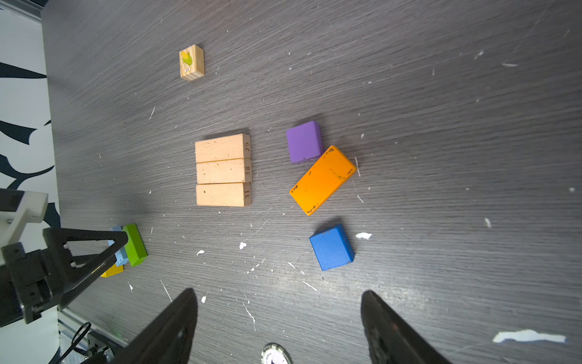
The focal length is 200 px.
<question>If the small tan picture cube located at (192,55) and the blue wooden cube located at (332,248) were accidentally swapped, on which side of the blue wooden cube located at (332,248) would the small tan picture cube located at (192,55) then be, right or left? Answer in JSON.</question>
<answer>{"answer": "right"}</answer>
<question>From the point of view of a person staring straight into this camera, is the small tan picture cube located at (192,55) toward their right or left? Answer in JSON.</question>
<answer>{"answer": "right"}</answer>
